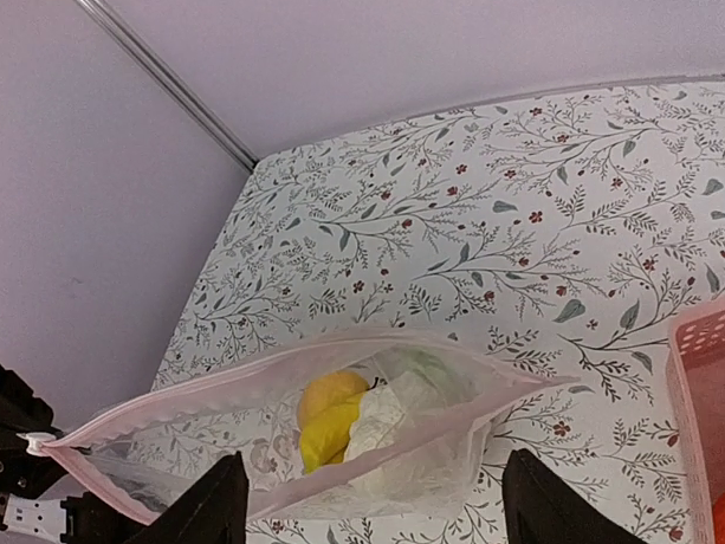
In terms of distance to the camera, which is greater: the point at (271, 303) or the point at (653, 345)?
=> point at (271, 303)
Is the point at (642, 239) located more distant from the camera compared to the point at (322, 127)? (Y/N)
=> N
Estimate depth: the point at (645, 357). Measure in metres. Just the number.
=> 0.292
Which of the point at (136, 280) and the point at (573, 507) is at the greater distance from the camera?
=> point at (136, 280)
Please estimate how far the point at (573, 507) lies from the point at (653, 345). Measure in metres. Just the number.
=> 0.319
